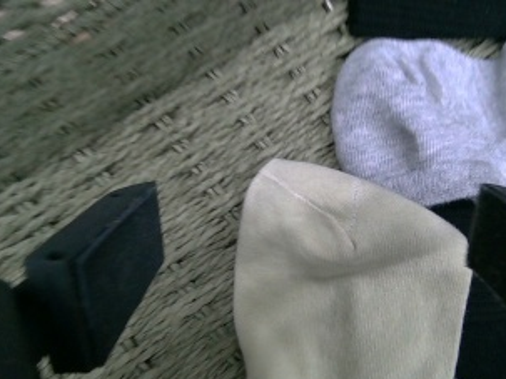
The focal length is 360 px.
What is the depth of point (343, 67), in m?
0.135
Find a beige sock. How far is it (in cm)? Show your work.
Location: (353, 279)
Endpoints: (236, 280), (468, 280)
Apparent size = 468 - 236 = 232 px
Real size ≈ 7.8 cm
Depth = focal length · real size / apparent size = 360 · 7.8 / 232 = 12.1 cm
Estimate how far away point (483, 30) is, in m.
0.144
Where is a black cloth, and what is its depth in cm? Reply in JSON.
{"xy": [500, 369], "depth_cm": 13.0}
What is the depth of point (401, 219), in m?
0.115
